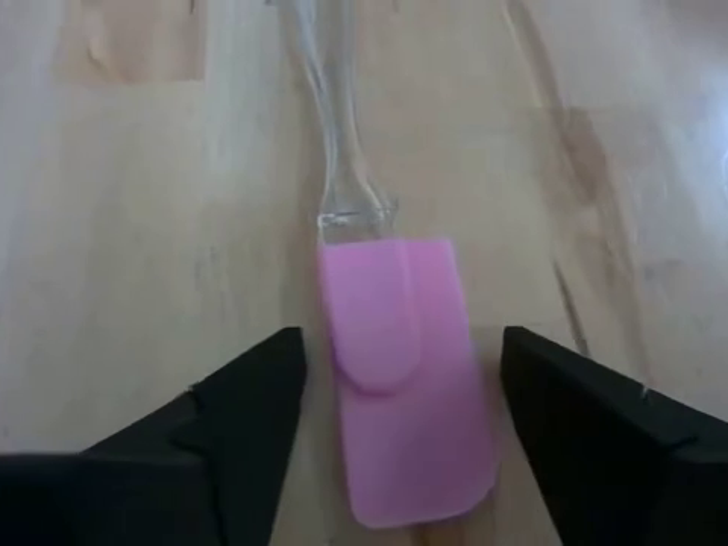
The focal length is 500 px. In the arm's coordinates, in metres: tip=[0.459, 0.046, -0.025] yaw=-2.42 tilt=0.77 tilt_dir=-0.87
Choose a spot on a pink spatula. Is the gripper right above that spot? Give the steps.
Pink spatula: pixel (398, 372)
Where the gripper would land: (414, 355)
Gap right in the picture ~ -0.006 m
Gap up in the picture ~ -0.008 m
Picture right, in the arm's axes = (cos(yaw), sin(yaw)) = (cos(-2.42), sin(-2.42)) = (-0.751, -0.661)
Picture up, in the arm's axes = (-sin(yaw), cos(yaw)) = (0.661, -0.751)
Move = gap right * picture right + gap up * picture up = -0.006 * (-0.751, -0.661) + (-0.008) * (0.661, -0.751) = (-0.001, 0.010) m
Target = tip + move = (0.459, 0.046) + (-0.001, 0.010) = (0.458, 0.056) m
Distance to move = sqrt((-0.001)**2 + 0.010**2) = 0.010 m
Lined up (within 0.02 m)? 0.010 < 0.02, so yes
